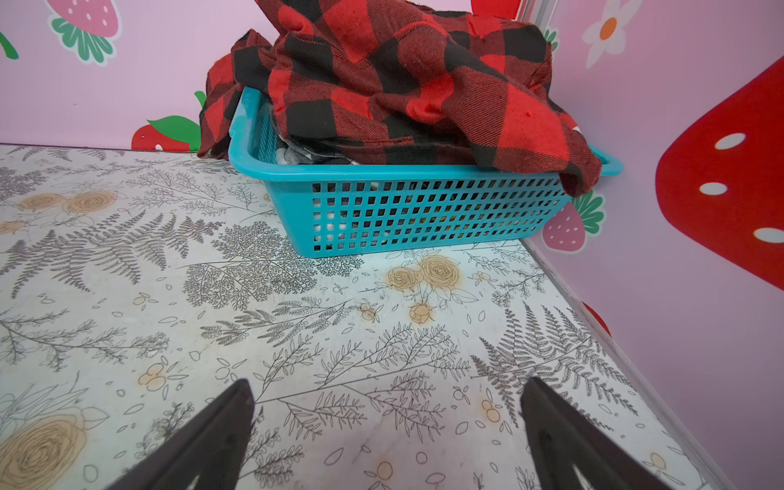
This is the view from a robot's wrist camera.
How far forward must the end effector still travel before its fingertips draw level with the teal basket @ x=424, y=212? 17.0 cm.
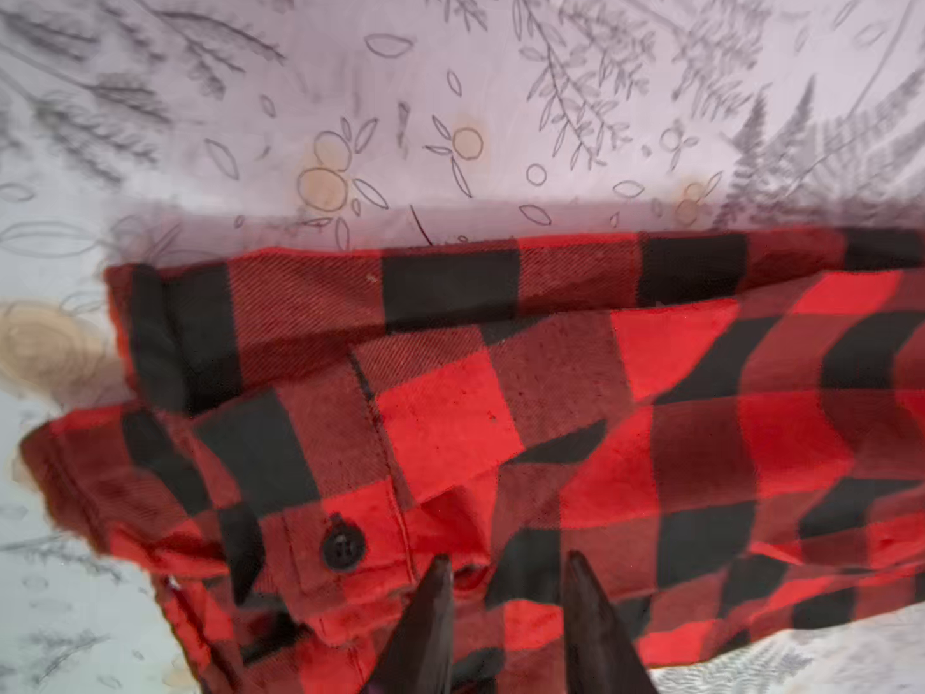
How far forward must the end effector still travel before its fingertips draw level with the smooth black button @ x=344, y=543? 2.7 cm.
